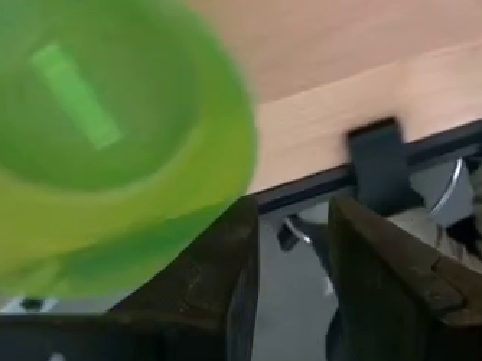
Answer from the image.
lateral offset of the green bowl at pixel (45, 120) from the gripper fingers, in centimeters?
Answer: 8.8 to the left
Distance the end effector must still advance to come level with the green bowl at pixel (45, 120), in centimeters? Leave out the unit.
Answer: 7.1
